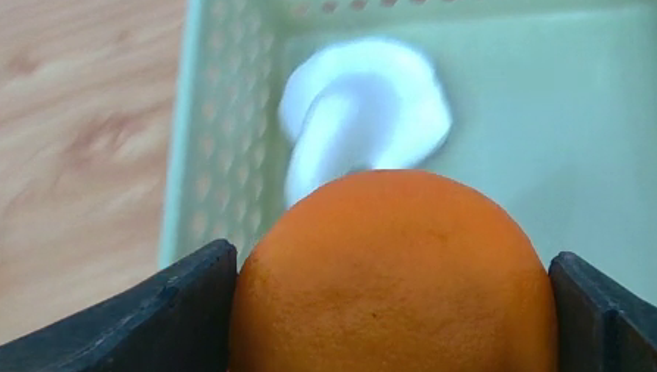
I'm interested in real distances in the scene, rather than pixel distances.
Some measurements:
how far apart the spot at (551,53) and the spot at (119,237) about 225mm
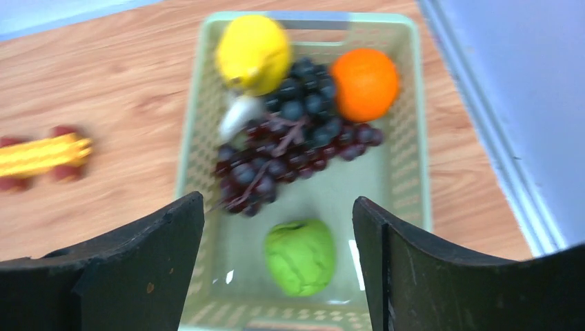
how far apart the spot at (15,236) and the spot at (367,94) about 411mm
